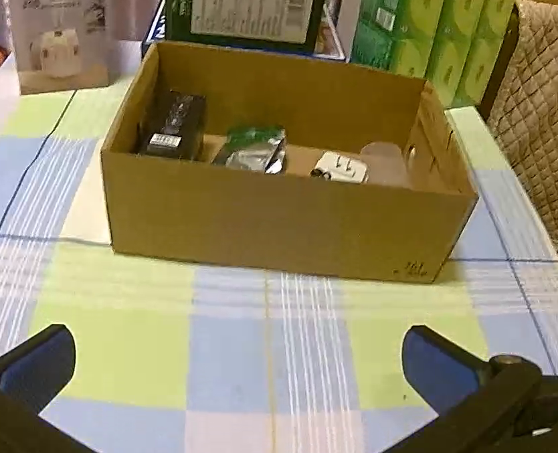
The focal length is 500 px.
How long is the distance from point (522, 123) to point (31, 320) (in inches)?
34.03

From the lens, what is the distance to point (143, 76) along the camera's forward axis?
1.596 feet

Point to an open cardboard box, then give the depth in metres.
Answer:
(287, 220), 0.435 metres

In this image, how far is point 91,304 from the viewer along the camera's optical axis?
0.428 m

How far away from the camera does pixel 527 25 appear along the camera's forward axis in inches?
28.68

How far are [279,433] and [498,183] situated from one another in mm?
470

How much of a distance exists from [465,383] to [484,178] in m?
0.614

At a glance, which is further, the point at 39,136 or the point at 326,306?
the point at 39,136

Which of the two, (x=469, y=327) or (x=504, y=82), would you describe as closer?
(x=469, y=327)

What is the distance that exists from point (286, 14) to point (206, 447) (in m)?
0.497

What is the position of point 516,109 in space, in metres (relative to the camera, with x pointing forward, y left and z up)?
(0.840, -0.445, 0.213)

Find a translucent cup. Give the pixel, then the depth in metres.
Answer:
(383, 162), 0.604 metres

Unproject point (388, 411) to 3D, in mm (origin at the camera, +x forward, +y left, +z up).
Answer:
(399, -95, -157)

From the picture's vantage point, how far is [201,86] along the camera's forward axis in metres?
0.568

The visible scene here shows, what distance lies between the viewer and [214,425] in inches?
14.51

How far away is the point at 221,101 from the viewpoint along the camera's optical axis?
0.583 m

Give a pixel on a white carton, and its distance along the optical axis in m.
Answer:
(59,19), 0.565 m

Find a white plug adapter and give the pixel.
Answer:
(339, 167)

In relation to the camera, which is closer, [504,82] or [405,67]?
[405,67]

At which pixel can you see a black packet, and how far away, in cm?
(172,122), 50.1 cm

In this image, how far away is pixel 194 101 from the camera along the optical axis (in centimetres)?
53.3

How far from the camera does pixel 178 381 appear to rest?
0.391 m
